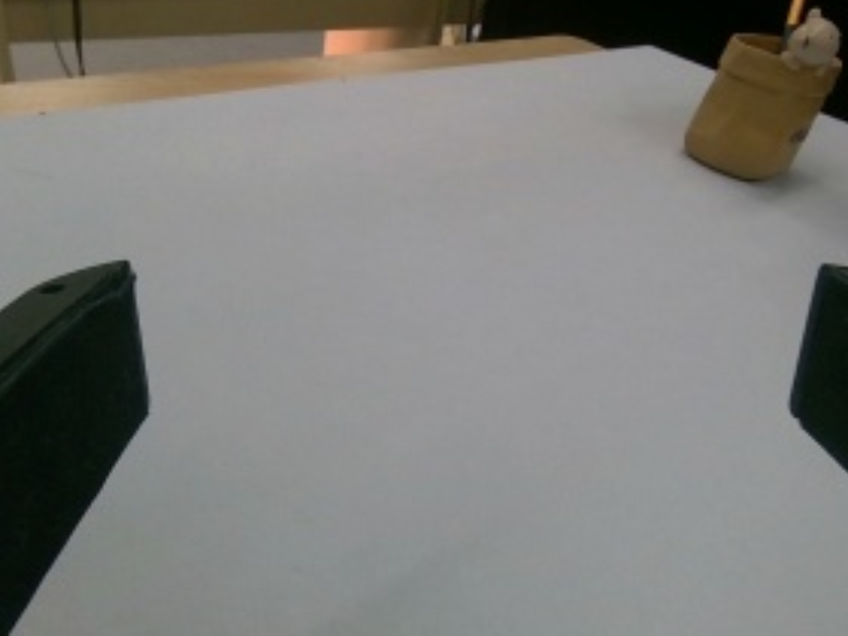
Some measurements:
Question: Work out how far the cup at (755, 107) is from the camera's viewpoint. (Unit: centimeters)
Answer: 41.1 cm

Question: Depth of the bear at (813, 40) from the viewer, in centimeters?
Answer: 37.7 cm

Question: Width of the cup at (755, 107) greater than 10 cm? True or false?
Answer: false

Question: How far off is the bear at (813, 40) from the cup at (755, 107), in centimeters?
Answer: 4.8 cm

